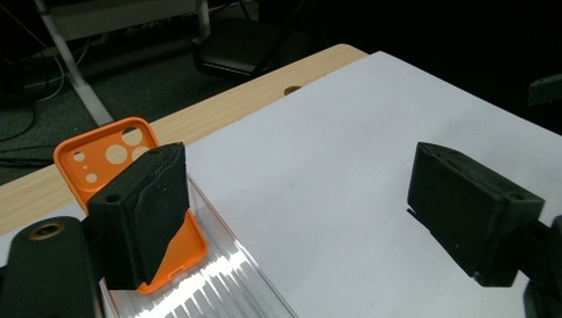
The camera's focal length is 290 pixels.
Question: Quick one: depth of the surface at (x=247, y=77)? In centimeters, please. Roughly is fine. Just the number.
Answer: 95

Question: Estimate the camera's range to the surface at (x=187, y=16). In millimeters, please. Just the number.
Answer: 2145

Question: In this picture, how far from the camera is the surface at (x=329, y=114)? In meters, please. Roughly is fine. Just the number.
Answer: 0.47

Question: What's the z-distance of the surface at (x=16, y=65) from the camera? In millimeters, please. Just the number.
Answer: 1469

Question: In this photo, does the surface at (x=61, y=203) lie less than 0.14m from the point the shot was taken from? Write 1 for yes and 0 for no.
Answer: 0

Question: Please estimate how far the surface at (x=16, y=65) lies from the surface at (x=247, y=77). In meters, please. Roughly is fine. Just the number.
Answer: 1.37

